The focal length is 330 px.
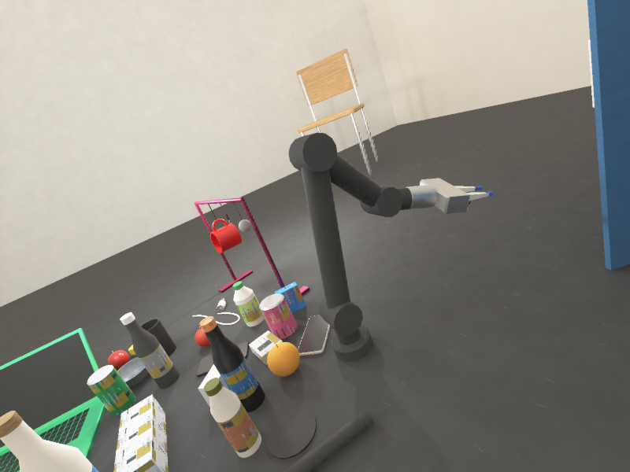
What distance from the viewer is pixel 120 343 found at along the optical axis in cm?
128.7

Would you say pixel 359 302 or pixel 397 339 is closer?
pixel 397 339

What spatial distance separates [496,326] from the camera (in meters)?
0.691

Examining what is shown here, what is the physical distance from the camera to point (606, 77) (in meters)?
0.581

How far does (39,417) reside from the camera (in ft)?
3.068

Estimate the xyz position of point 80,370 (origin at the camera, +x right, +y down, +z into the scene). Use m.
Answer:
(-0.694, 0.398, 0.977)

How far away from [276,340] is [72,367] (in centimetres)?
63.2

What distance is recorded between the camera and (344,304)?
0.717 metres

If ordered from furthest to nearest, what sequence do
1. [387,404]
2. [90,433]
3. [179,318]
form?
[179,318]
[90,433]
[387,404]

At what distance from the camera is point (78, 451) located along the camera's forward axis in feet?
1.712

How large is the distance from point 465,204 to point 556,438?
49.0 centimetres

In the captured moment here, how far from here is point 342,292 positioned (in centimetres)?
71.4

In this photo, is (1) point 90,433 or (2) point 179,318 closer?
(1) point 90,433

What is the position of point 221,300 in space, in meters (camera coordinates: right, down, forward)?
(-0.352, 0.245, 1.243)

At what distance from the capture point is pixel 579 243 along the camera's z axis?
33.00 inches

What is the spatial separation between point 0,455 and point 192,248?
146.2 cm

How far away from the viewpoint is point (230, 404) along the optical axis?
0.594 meters

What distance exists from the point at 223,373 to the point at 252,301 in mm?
351

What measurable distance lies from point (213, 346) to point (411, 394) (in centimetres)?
40.2

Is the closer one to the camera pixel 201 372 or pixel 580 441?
pixel 580 441

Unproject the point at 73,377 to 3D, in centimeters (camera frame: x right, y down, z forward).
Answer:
(-71.0, 41.8, 97.0)

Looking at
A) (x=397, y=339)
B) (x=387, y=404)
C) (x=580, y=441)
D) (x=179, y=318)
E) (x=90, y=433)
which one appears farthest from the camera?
(x=179, y=318)

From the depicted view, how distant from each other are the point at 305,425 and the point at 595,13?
88.5cm
